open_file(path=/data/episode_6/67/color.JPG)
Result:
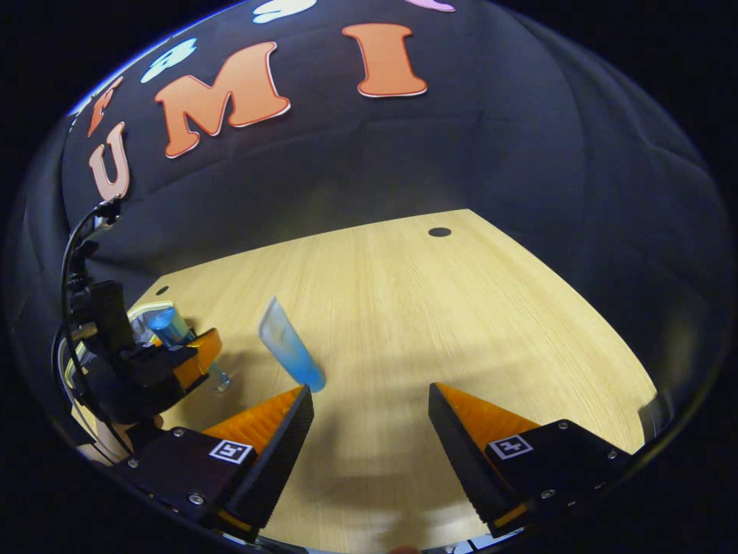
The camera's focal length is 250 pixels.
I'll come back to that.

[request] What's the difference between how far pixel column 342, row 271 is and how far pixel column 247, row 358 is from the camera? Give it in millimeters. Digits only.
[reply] 154
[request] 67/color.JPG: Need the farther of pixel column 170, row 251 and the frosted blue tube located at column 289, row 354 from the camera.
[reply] pixel column 170, row 251
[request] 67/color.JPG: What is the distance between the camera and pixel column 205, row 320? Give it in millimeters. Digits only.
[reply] 401
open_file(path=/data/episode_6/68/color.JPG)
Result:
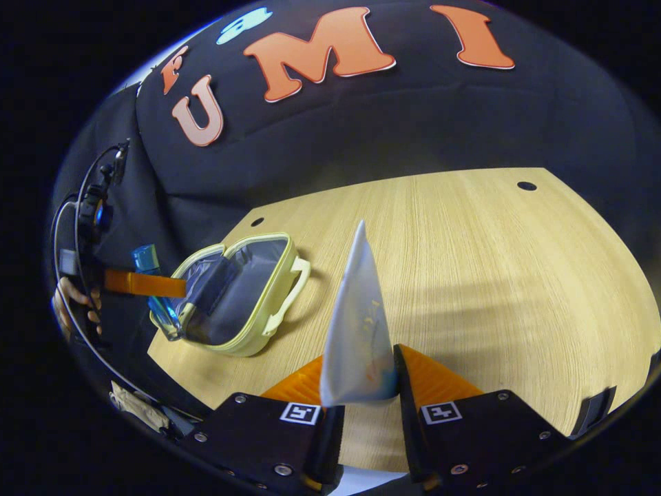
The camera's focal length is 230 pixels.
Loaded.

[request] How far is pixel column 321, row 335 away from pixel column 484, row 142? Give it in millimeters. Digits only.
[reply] 639
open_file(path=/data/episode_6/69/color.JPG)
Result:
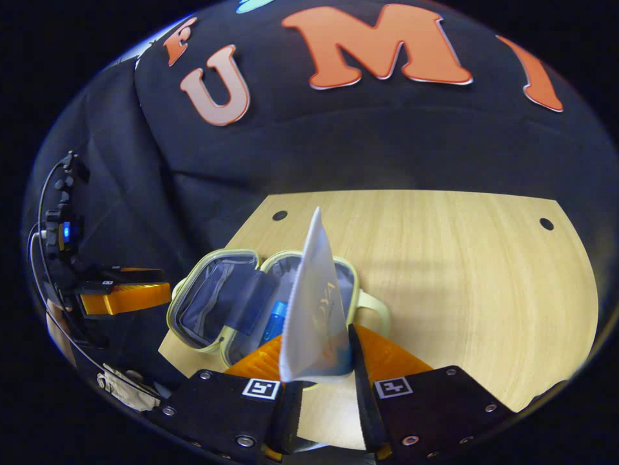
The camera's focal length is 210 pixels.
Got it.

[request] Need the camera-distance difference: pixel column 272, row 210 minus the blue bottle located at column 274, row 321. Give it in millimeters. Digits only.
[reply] 382
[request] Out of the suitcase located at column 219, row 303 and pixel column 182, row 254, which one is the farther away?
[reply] pixel column 182, row 254
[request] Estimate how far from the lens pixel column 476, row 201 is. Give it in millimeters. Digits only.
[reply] 444
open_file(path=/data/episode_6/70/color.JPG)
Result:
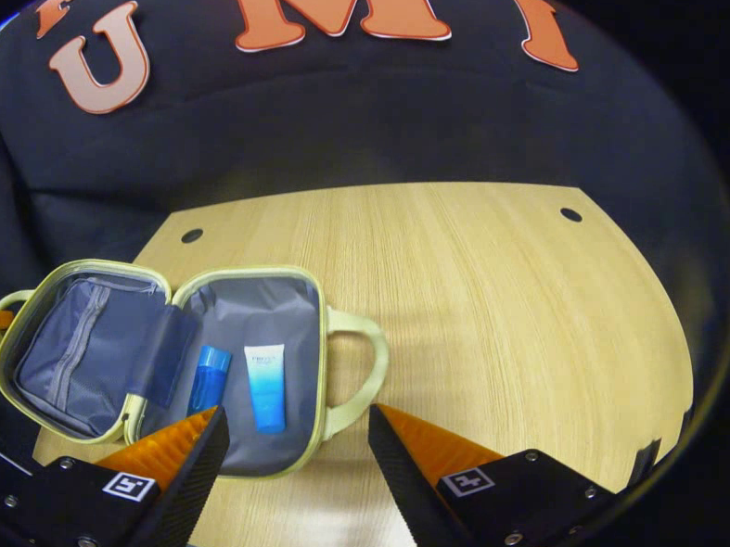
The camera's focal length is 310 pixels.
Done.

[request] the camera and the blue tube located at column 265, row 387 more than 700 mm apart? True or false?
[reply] False.
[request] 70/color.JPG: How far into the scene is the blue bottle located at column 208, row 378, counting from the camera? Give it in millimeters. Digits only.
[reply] 293
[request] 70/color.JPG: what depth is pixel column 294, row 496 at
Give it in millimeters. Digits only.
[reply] 215
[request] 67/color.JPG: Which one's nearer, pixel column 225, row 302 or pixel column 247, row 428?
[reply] pixel column 247, row 428
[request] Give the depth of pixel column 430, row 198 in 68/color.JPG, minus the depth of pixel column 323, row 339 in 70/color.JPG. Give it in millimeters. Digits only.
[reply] 184
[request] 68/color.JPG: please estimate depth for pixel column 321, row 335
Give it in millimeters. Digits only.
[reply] 302
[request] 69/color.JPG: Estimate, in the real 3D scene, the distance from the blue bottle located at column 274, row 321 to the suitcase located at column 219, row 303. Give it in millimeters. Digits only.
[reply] 154
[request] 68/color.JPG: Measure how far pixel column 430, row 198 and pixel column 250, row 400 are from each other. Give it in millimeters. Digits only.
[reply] 530
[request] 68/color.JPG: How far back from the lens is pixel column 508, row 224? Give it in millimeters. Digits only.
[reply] 309
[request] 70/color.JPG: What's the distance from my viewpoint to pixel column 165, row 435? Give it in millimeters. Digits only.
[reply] 88
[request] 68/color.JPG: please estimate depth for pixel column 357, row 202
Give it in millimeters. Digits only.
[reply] 585
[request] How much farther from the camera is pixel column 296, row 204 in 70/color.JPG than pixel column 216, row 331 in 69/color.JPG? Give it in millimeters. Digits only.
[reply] 259
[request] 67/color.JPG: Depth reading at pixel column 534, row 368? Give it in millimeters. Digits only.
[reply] 205
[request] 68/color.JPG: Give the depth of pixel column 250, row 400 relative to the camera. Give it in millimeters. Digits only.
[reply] 68
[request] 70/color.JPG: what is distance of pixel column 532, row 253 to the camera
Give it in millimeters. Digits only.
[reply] 470
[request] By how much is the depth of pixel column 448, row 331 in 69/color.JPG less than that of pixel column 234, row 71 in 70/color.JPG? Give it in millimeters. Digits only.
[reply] 108
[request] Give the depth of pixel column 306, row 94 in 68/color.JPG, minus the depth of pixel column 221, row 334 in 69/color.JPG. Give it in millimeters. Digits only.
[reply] 135
